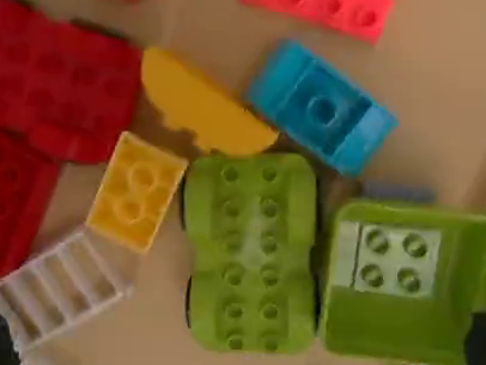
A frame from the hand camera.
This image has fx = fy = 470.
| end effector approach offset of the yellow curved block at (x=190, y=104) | 11.6 cm |
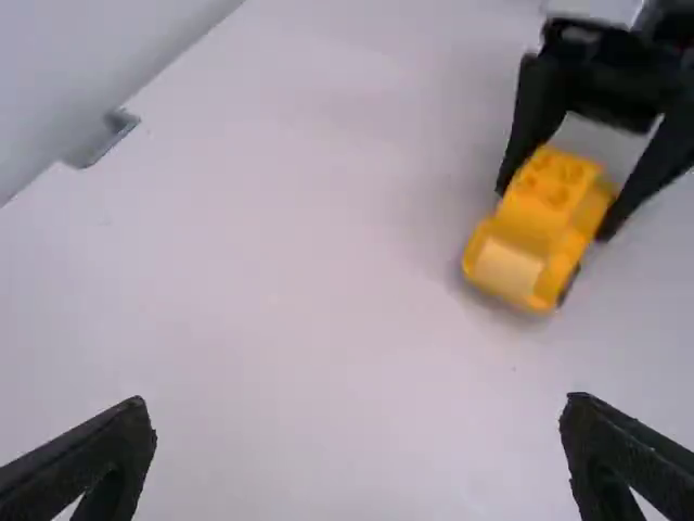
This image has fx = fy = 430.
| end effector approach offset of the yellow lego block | 12.5 cm |
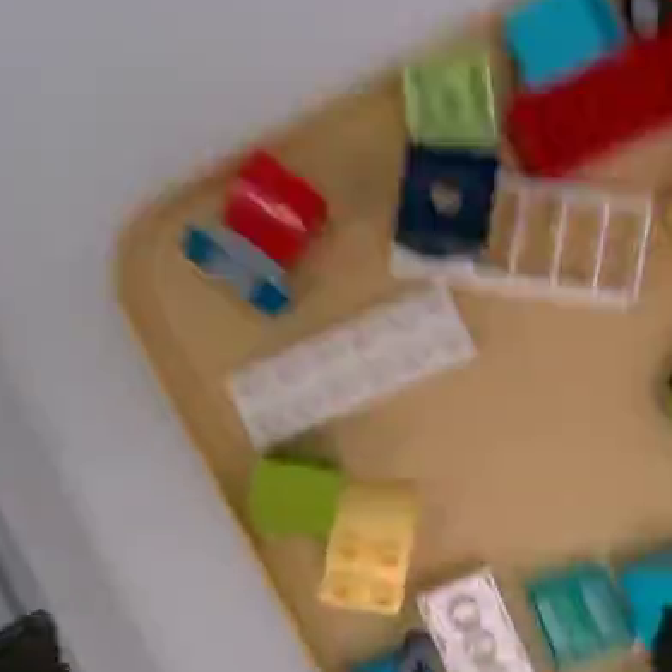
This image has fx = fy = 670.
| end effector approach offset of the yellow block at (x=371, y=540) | 14.8 cm |
